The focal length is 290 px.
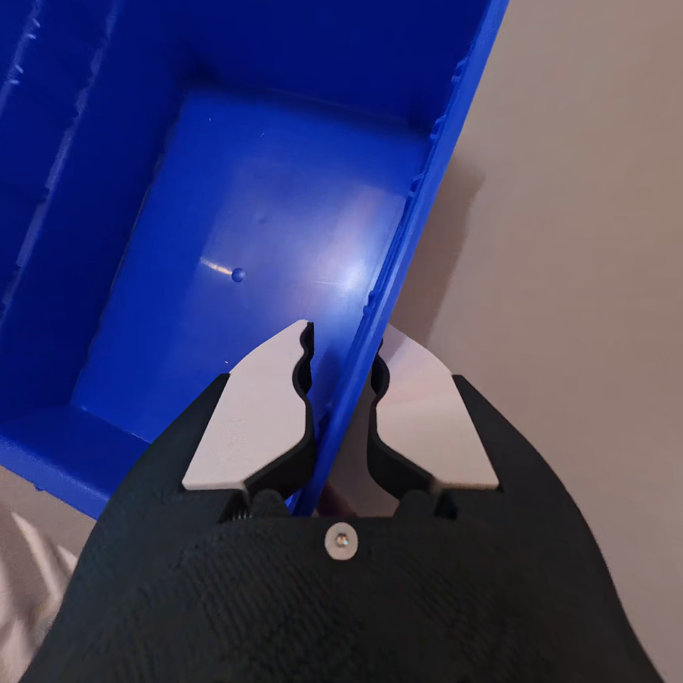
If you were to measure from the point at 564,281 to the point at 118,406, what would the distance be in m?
0.312

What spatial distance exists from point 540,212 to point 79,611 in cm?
25.5

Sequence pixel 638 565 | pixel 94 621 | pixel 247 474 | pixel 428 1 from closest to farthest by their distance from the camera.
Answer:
pixel 94 621, pixel 247 474, pixel 428 1, pixel 638 565

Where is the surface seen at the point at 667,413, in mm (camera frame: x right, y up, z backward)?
(201, -44, -176)

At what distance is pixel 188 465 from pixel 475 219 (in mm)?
207

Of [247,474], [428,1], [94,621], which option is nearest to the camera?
[94,621]

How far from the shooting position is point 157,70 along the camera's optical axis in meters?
0.184

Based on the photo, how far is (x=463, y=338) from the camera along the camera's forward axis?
189 mm

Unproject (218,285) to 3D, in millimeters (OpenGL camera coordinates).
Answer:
(-84, 38, -195)

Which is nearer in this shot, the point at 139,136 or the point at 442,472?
the point at 442,472

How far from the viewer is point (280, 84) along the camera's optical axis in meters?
0.189

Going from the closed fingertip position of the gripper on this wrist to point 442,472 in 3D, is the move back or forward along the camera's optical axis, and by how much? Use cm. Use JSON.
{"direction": "back", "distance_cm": 8.0}

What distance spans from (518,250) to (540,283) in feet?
0.083

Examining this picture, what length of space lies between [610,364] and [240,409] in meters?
0.221

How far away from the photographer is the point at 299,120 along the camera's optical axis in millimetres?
190

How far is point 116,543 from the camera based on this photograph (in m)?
0.053

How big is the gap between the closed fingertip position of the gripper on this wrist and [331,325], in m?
0.040

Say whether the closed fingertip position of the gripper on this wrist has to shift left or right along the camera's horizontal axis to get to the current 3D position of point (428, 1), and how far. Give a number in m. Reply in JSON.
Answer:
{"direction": "right", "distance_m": 0.038}

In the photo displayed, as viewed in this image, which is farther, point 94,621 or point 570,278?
point 570,278

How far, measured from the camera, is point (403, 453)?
6.9 cm

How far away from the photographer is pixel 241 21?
163 millimetres

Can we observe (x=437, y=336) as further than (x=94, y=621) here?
Yes

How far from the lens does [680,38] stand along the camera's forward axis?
0.181 metres

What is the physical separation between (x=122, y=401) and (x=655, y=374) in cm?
35.0

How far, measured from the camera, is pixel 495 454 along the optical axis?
69 mm

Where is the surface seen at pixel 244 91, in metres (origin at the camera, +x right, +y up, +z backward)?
(-0.067, 0.171, -0.197)

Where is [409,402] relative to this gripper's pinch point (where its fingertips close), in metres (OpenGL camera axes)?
(0.019, -0.025, 0.062)
